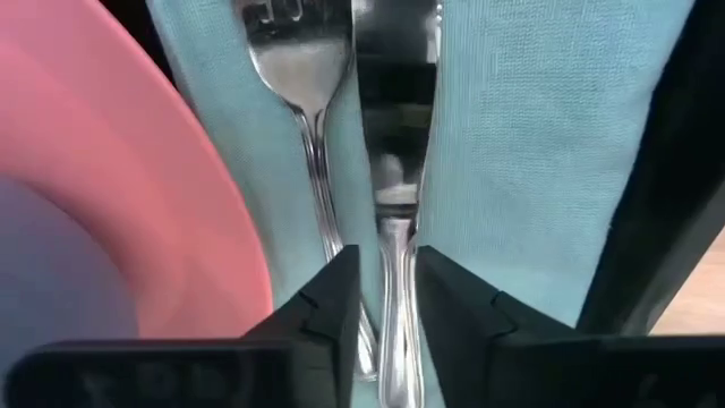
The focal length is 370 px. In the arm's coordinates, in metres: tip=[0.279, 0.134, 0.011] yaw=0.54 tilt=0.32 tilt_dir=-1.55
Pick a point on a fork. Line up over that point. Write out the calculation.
Fork: at (296, 68)
Spot straight below the gripper: (397, 261)
Gap right in the image ≈ -0.026 m
Gap up in the image ≈ 0.055 m
Image right, in the arm's axes = (cos(yaw), sin(yaw)) = (cos(0.54), sin(0.54)) = (0.858, 0.514)
Image up, in the arm's axes = (-sin(yaw), cos(yaw)) = (-0.514, 0.858)
Move = gap right × image right + gap up × image up = -0.026 × (0.858, 0.514) + 0.055 × (-0.514, 0.858) = (-0.051, 0.034) m
Target = tip + move = (0.279, 0.134) + (-0.051, 0.034) = (0.228, 0.168) m
Length of the move = √((-0.051)² + 0.034²) = 0.061 m
Already lined up (within 0.02 m)? 0.061 ≥ 0.02, so no
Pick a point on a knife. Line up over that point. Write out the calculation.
Knife: at (391, 215)
Spot straight below the gripper: (397, 261)
Gap right in the image ≈ -0.003 m
Gap up in the image ≈ 0.016 m
Image right, in the arm's axes = (cos(yaw), sin(yaw)) = (cos(0.54), sin(0.54)) = (0.858, 0.514)
Image up, in the arm's axes = (-sin(yaw), cos(yaw)) = (-0.514, 0.858)
Move = gap right × image right + gap up × image up = -0.003 × (0.858, 0.514) + 0.016 × (-0.514, 0.858) = (-0.011, 0.012) m
Target = tip + move = (0.279, 0.134) + (-0.011, 0.012) = (0.268, 0.146) m
Length of the move = √((-0.011)² + 0.012²) = 0.016 m
Already lined up (within 0.02 m)? 0.016 < 0.02, so yes
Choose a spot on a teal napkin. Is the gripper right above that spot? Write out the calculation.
Teal napkin: at (532, 147)
Spot straight below the gripper: (397, 261)
Gap right in the image ≈ 0.032 m
Gap up in the image ≈ 0.036 m
Image right, in the arm's axes = (cos(yaw), sin(yaw)) = (cos(0.54), sin(0.54)) = (0.858, 0.514)
Image up, in the arm's axes = (-sin(yaw), cos(yaw)) = (-0.514, 0.858)
Move = gap right × image right + gap up × image up = 0.032 × (0.858, 0.514) + 0.036 × (-0.514, 0.858) = (0.009, 0.047) m
Target = tip + move = (0.279, 0.134) + (0.009, 0.047) = (0.288, 0.181) m
Length of the move = √(0.009² + 0.047²) = 0.048 m
Lined up (within 0.02 m)? 0.048 ≥ 0.02, so no
